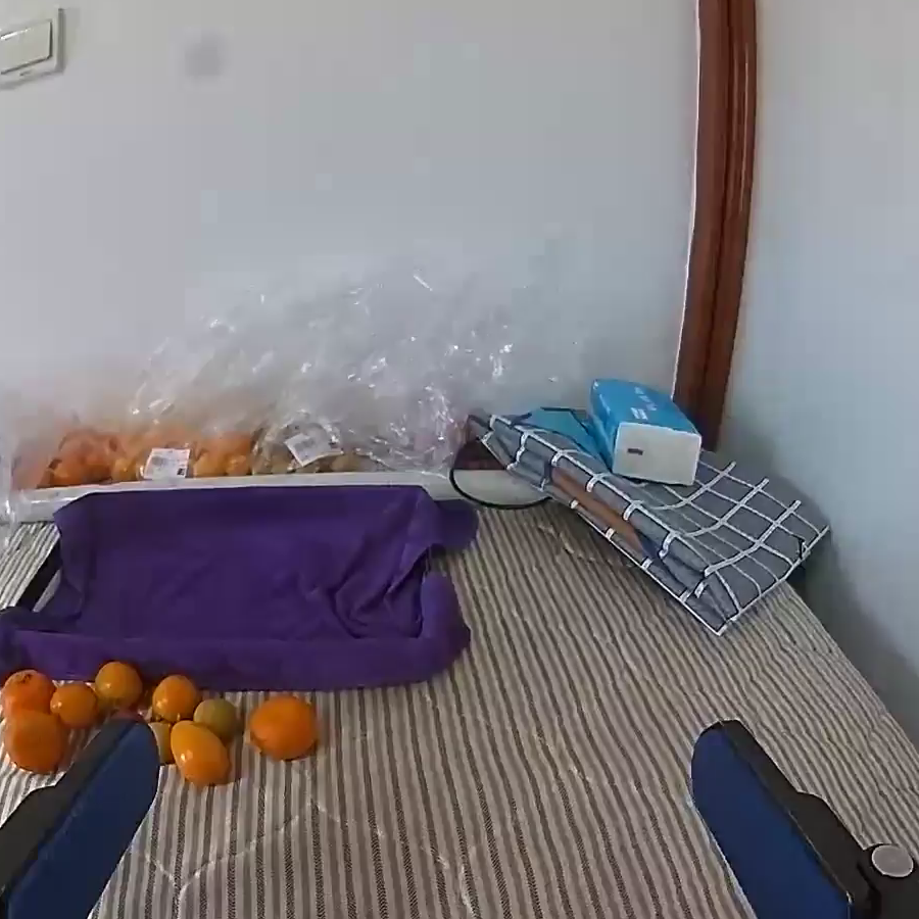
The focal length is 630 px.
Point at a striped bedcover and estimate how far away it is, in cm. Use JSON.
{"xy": [484, 909], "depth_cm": 28.5}
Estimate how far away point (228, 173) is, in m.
0.57
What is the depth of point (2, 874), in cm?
6.1
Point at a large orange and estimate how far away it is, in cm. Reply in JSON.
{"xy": [280, 724], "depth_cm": 35.6}
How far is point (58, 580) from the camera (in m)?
0.48
